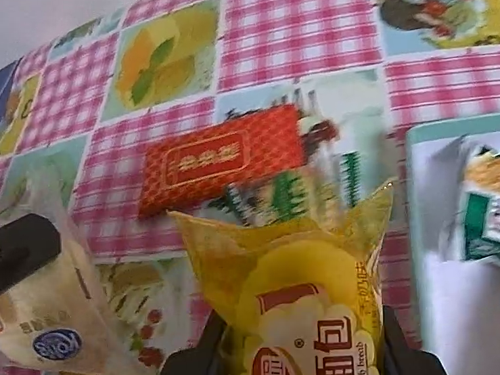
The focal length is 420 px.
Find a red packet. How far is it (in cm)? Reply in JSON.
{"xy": [223, 160], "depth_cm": 25.7}
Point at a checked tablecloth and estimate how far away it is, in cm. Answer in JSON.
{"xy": [304, 21], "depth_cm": 30.6}
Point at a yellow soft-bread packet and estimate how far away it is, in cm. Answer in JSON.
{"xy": [304, 360], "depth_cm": 8.5}
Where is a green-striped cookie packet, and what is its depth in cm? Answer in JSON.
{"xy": [291, 197], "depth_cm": 21.9}
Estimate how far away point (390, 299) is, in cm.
20.2
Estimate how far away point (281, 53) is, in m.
0.300
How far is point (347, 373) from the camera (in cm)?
8.5
